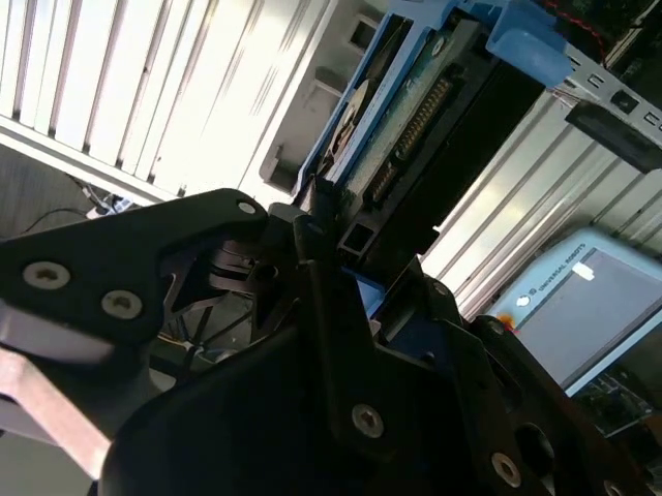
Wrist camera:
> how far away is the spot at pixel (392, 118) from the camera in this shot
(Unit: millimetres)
125
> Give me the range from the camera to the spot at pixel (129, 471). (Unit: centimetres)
5
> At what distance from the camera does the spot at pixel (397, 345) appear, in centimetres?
12
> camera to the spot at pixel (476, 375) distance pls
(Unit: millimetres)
87
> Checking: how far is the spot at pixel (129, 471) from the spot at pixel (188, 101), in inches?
18
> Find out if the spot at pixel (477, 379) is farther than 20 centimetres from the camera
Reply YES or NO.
NO
